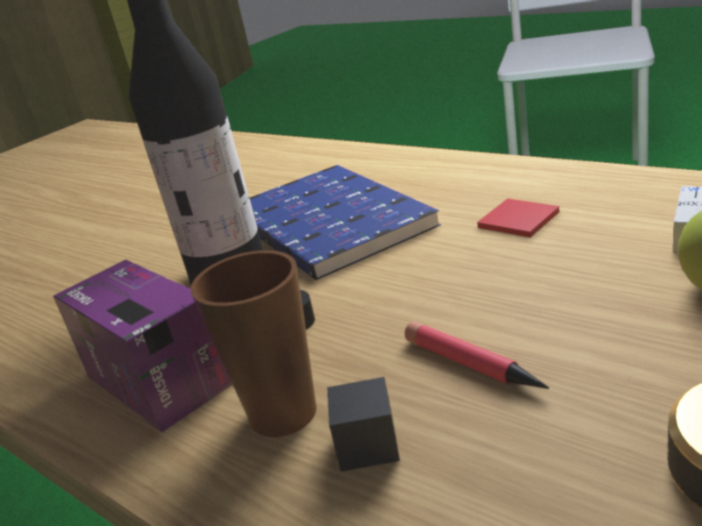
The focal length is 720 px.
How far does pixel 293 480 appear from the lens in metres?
0.439

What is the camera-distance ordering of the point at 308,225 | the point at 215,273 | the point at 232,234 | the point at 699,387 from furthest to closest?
1. the point at 308,225
2. the point at 232,234
3. the point at 215,273
4. the point at 699,387

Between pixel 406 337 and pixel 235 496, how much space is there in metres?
0.173

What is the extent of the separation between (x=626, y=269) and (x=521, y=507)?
261mm

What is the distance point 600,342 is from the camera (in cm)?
50.2

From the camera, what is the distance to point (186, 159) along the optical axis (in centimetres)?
60.8

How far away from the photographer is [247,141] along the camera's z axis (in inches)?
42.47

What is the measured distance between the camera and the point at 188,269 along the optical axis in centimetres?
67.2

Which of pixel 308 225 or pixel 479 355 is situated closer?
pixel 479 355

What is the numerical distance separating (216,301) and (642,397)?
275 millimetres

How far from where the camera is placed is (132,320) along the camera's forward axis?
48.9cm

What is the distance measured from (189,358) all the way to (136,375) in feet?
0.125

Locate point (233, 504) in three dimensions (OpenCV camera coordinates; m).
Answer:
(-0.070, 0.144, 0.430)

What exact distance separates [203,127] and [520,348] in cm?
31.3

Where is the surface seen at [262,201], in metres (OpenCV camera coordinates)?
(-0.099, -0.069, 0.808)

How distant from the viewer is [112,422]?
524mm

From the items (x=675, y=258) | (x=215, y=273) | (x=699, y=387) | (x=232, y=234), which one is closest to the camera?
(x=699, y=387)

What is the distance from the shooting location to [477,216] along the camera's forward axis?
71.1 cm

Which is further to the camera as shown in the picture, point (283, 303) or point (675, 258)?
point (675, 258)

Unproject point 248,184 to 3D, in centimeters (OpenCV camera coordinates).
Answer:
(-12.9, -9.9, 91.3)

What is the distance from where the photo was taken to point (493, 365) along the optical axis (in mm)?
480

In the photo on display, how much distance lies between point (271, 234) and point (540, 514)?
0.418 m
